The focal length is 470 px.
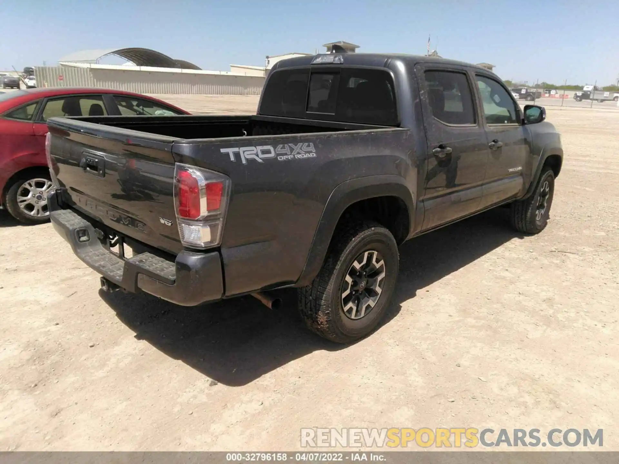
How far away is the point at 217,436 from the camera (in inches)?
101

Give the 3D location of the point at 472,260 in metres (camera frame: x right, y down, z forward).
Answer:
(1.81, 0.32, 5.22)

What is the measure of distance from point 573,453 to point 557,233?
13.9 feet

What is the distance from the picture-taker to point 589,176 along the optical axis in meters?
9.95

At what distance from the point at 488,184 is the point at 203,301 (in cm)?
317

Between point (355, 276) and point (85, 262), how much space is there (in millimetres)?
1835

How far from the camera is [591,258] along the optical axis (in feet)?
17.3

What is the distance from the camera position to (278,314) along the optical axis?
12.9 ft

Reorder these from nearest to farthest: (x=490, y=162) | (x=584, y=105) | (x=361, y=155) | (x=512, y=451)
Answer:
(x=512, y=451)
(x=361, y=155)
(x=490, y=162)
(x=584, y=105)

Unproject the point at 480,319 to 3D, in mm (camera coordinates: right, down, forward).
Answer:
(1409, 722, 3896)

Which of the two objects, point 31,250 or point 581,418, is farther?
point 31,250

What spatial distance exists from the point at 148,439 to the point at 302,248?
1.35m

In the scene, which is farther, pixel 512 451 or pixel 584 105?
pixel 584 105

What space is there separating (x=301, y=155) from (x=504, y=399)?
6.38ft

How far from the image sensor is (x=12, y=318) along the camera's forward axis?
366cm

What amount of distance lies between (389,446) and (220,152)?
5.92 ft

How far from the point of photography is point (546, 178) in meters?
5.92

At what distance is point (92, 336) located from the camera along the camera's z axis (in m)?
3.47

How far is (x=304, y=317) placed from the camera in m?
3.32

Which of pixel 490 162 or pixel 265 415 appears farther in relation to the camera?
pixel 490 162

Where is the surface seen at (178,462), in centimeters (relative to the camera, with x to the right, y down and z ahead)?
(-66, 117, 239)

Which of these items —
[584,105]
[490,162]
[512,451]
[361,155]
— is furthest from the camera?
[584,105]

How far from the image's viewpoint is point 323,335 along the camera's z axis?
3357 mm
